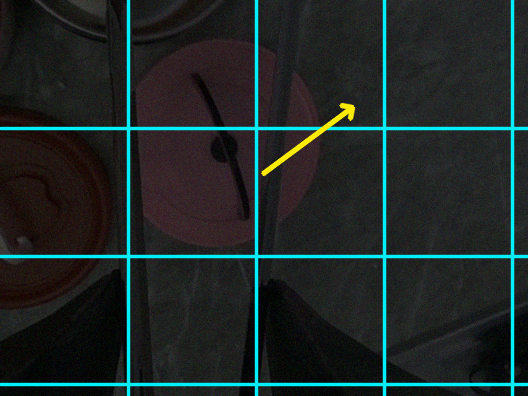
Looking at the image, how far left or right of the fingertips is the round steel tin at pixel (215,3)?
right: 0.4 cm
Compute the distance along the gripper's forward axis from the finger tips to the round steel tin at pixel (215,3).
14.7 cm
